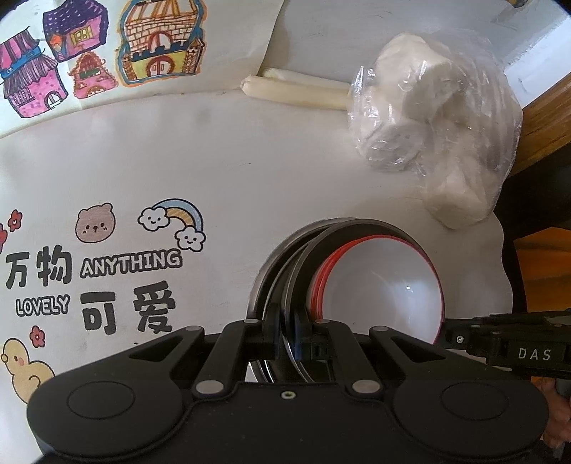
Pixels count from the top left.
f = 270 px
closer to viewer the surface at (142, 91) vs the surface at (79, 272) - The surface at (79, 272)
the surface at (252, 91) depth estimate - 9.2 inches
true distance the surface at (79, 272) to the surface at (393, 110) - 11.5 inches
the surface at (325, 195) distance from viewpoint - 9.6 inches
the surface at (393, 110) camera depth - 7.7 inches
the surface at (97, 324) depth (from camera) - 6.3 inches
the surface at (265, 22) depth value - 6.8 inches
